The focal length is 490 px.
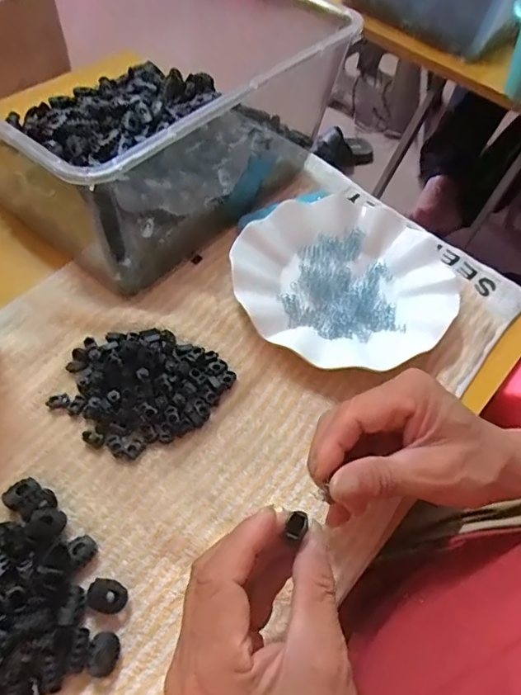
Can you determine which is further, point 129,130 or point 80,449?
point 129,130

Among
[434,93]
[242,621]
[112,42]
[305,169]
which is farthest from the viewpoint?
[112,42]

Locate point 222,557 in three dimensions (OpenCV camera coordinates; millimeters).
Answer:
(-17, 93, 215)

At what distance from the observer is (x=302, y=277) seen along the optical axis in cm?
42.7

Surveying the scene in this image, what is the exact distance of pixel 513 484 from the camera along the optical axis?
27.9cm

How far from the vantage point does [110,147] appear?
417mm

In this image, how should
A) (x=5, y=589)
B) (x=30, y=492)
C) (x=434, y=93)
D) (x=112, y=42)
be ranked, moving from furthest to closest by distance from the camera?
(x=112, y=42) > (x=434, y=93) > (x=30, y=492) > (x=5, y=589)

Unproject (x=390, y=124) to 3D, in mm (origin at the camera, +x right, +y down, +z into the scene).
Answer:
(373, -640, 1400)

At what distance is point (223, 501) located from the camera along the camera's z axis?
1.075ft

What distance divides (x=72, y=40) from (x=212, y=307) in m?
1.397

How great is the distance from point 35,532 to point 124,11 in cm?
141.8

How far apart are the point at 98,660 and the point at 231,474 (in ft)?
0.425

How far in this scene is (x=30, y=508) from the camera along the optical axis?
1.002ft

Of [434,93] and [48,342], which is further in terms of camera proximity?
[434,93]

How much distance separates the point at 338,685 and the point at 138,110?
0.451 metres

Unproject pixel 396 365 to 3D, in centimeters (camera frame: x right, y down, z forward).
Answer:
(10.4, 1.4, 37.4)

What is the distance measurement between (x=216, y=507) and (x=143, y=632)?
0.269 feet

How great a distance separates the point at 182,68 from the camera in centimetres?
139.7

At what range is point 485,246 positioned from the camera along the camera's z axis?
1.185 meters

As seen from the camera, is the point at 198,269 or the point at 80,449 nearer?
the point at 80,449

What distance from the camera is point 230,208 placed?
0.453 metres

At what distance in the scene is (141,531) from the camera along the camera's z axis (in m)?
0.313

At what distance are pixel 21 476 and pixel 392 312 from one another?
30.6 cm
